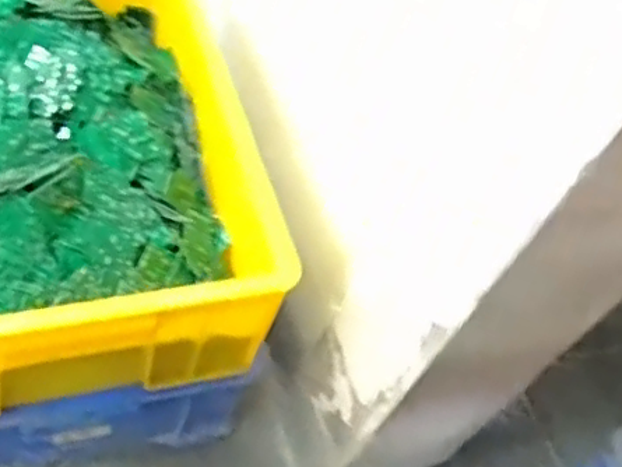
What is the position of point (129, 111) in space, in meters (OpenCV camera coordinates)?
(-0.169, -0.114, 0.726)

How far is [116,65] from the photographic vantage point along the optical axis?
731 millimetres

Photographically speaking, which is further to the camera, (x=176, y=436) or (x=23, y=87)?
(x=176, y=436)

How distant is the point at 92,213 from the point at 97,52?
16.4cm

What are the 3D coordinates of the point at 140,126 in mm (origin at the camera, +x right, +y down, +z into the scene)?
(-153, -96, 703)

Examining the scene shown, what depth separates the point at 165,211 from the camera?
690 mm

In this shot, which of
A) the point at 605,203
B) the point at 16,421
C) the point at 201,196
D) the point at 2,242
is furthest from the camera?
the point at 201,196

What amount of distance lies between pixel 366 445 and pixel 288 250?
203 mm

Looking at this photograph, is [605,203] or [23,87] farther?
[23,87]

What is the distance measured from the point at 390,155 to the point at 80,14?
5.041 ft

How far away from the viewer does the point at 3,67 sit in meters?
0.667

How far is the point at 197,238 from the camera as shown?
70.1 cm

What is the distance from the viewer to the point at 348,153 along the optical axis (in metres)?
2.361

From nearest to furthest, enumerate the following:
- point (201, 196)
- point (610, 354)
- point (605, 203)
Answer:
1. point (605, 203)
2. point (201, 196)
3. point (610, 354)

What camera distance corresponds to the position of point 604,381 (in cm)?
103.1

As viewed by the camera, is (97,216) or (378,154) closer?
(97,216)

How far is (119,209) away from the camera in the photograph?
2.166 feet

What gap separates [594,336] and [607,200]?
0.695 metres

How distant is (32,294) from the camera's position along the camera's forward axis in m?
0.594

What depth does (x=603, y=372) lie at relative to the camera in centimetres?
104.5

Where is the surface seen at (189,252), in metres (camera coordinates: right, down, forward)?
(-0.106, 0.016, 0.690)

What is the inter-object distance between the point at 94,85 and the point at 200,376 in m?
0.279

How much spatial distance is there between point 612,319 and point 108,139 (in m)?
0.742
